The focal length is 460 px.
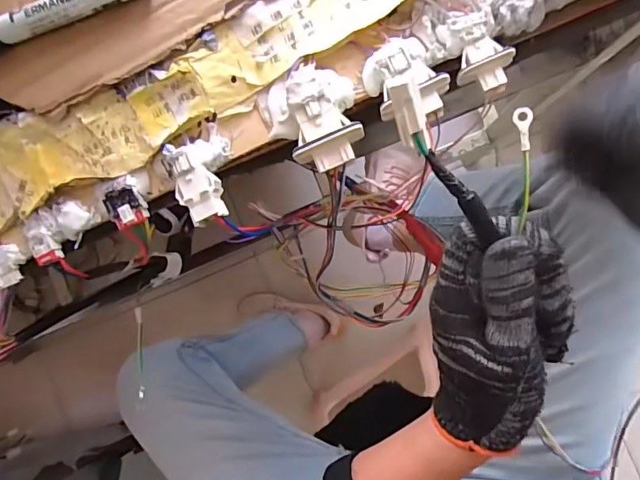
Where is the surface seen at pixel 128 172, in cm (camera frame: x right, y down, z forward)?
(-12.1, -4.2, 29.2)

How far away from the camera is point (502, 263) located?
0.698ft

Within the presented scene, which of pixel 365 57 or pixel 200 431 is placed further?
pixel 200 431

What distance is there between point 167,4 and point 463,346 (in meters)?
0.27

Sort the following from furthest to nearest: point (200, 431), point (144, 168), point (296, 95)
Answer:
point (200, 431)
point (144, 168)
point (296, 95)

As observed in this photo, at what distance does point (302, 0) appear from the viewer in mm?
281

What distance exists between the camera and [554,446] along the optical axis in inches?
16.22

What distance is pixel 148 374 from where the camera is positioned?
606 millimetres

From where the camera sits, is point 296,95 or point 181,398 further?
point 181,398

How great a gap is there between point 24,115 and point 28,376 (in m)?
1.04

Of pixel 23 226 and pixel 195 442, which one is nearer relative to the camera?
pixel 23 226

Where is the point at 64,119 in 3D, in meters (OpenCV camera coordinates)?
(-0.162, -0.077, 0.295)

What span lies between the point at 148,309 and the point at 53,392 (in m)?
0.32

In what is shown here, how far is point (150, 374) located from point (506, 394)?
0.51m

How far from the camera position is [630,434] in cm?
100.4

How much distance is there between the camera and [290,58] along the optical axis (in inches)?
11.04

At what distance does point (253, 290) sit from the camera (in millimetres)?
1093

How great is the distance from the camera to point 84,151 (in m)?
0.30

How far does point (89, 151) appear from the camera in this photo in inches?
11.64

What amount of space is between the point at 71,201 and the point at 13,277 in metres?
0.07

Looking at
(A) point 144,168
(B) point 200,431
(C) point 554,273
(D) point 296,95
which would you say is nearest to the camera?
(C) point 554,273

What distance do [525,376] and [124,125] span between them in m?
0.28

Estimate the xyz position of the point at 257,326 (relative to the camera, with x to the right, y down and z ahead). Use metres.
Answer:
(-0.116, 0.161, 0.841)
